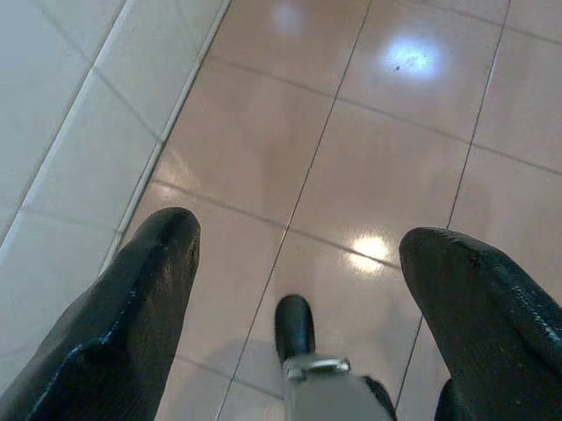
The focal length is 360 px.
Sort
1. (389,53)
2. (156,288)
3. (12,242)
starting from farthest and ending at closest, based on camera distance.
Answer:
(389,53)
(12,242)
(156,288)

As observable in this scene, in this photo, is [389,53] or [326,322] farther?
[389,53]

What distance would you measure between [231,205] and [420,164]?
14.94 inches

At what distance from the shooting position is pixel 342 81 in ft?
2.441

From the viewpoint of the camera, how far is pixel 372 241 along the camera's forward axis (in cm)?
67.5

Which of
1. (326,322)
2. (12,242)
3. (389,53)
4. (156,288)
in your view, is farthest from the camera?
(389,53)

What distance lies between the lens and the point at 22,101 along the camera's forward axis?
36.5cm

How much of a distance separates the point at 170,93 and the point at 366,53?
1.358ft

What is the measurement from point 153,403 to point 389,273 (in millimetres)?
630

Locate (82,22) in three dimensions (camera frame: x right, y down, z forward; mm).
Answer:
(-231, -214, 405)

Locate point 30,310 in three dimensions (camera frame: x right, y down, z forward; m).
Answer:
(-0.345, 0.137, 0.479)

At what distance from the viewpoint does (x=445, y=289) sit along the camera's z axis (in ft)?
0.267

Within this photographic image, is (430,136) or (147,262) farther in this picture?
(430,136)

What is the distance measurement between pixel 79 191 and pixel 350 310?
48.2cm

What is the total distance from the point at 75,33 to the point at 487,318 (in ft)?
1.593

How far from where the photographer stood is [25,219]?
16.64 inches

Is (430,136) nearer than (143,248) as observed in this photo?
No

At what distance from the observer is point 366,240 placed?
675 millimetres

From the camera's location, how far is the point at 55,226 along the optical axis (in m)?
0.474

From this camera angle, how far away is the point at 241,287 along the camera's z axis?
659 mm

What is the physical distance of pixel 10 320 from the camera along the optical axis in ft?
1.481

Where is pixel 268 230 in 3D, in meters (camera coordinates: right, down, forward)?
(-0.032, 0.039, 0.679)

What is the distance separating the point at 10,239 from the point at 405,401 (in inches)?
24.95
